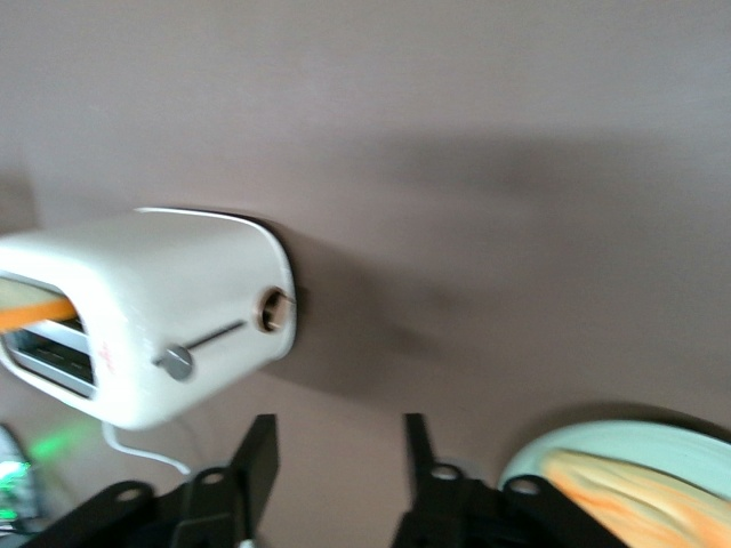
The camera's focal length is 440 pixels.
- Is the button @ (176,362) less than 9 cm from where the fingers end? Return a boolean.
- false
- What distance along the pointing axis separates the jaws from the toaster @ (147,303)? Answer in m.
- about 0.126 m
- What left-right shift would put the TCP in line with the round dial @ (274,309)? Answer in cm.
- 7.1 cm to the left
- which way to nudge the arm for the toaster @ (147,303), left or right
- left
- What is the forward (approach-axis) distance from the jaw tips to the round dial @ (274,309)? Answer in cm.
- about 20.9 cm
